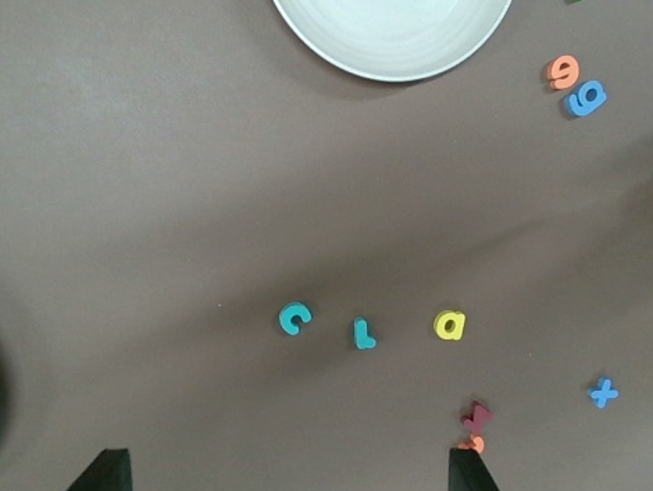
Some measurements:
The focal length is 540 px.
Query: What distance separates point 57,22 from the camera (inches)?
Result: Approx. 14.3 in
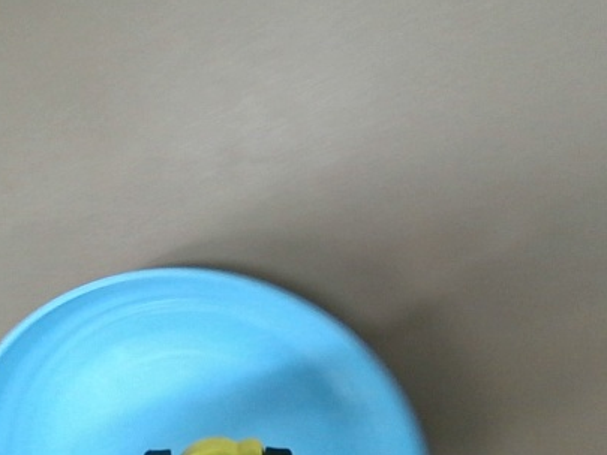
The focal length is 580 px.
Query: What distance separates point 146,219 from the camera (inches)?
Result: Approx. 9.4 in
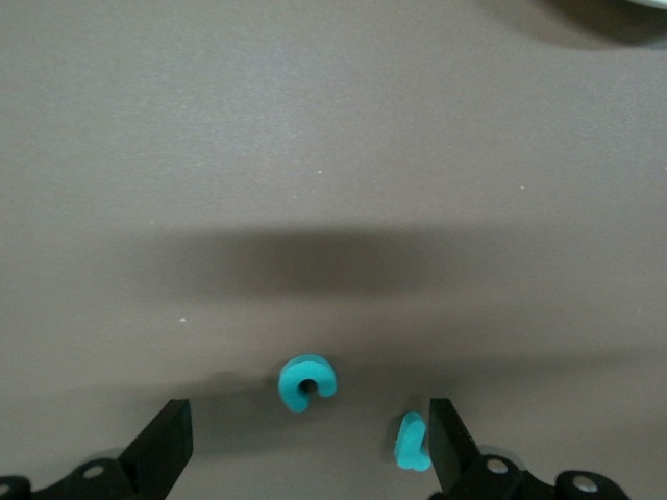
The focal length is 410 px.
Query: What distance separates point 182,243 from the camera (inches)?
Result: Approx. 6.6 in
